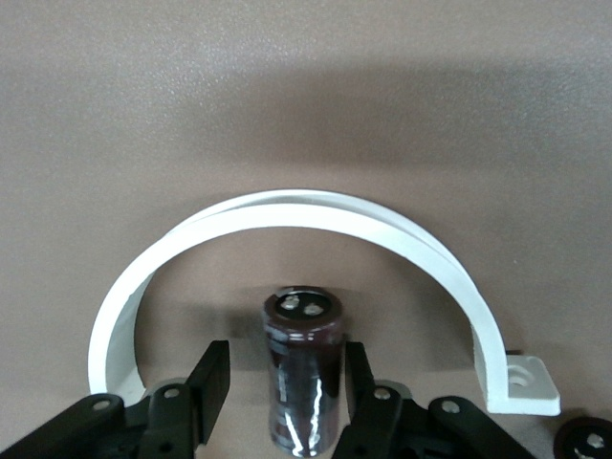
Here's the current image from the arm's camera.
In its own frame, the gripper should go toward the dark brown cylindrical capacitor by 9 mm to the right and 14 mm up.
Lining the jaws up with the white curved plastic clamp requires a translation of 4 mm to the right and 73 mm up.
